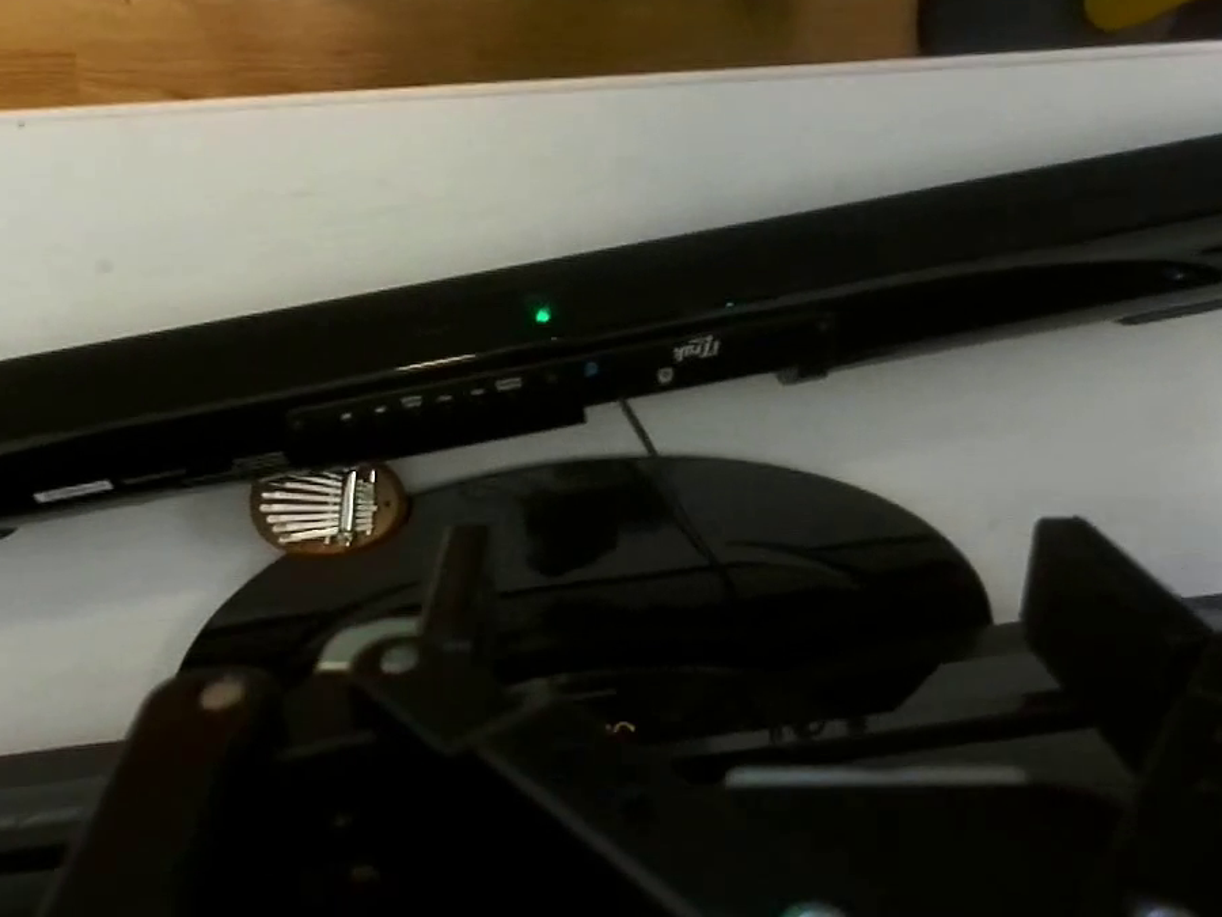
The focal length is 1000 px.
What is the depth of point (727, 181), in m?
0.457
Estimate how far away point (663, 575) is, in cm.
48.2
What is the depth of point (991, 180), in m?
0.430
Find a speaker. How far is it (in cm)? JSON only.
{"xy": [247, 362], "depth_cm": 40.6}
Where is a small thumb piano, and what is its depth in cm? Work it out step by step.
Location: (327, 508)
Endpoints: (253, 519), (408, 502)
Span in the image = √((408 - 253)² + (519 - 502)²) = 156 px
Real span ≈ 7.1 cm
Depth = focal length · real span / span in the image = 1000 · 7.1 / 156 = 45.5 cm
